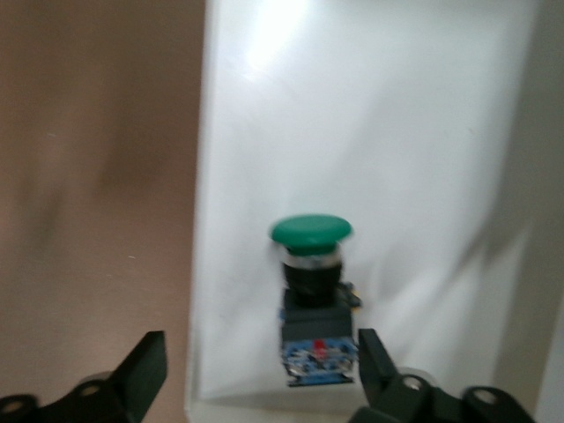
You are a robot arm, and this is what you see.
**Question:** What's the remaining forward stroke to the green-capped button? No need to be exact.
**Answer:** 2 cm

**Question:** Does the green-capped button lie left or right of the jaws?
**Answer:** right

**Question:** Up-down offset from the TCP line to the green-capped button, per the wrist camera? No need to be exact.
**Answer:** 5 cm up

